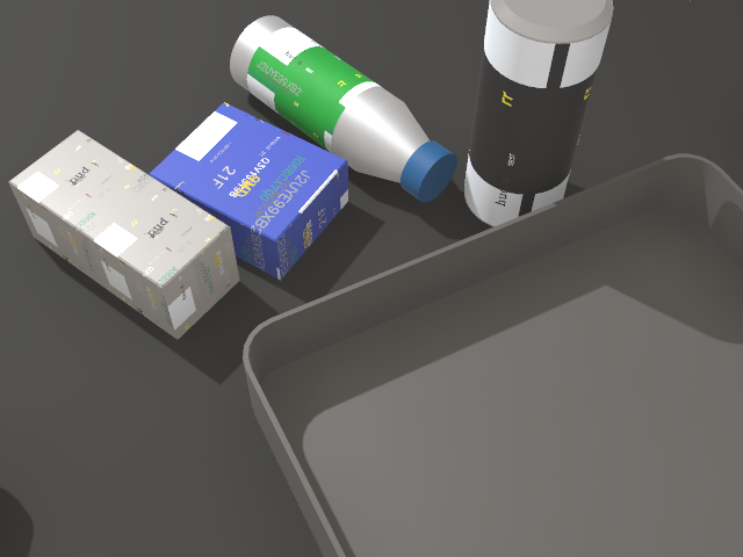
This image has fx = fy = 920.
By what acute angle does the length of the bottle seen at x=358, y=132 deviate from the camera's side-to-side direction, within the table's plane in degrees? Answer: around 45 degrees
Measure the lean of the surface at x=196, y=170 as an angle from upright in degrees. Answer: around 90 degrees
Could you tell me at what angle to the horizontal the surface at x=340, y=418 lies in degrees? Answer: around 0 degrees
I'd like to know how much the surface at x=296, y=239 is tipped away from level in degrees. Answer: around 90 degrees
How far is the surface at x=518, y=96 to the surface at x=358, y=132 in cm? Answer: around 10.0 centimetres
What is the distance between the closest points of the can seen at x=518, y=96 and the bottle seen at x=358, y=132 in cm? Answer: around 0.5 centimetres
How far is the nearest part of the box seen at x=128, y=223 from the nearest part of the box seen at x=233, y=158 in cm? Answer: around 0.6 centimetres
